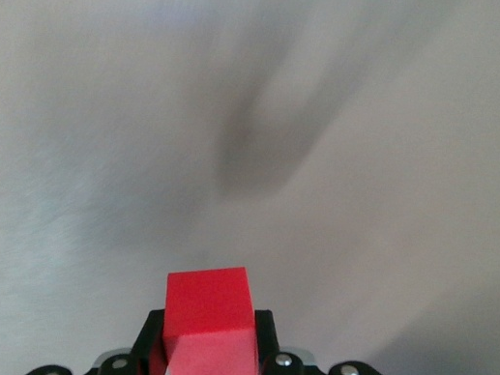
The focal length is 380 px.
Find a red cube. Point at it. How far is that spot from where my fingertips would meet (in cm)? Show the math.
Where the fingertips would meet: at (210, 329), depth ≈ 16.4 cm
Red cube: at (210, 333), depth ≈ 14.0 cm
Forward = object depth − fingertip depth = 14.0 − 16.4 = -2.4 cm
Right of the fingertips ≈ 0.1 cm
Down from the fingertips ≈ -0.7 cm
Distance = √(forward² + right² + down²) = √((-2.4)² + 0.1² + (-0.7)²) = 2.5 cm
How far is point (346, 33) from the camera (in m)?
0.202
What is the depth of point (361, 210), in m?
0.256
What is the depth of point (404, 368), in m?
0.341
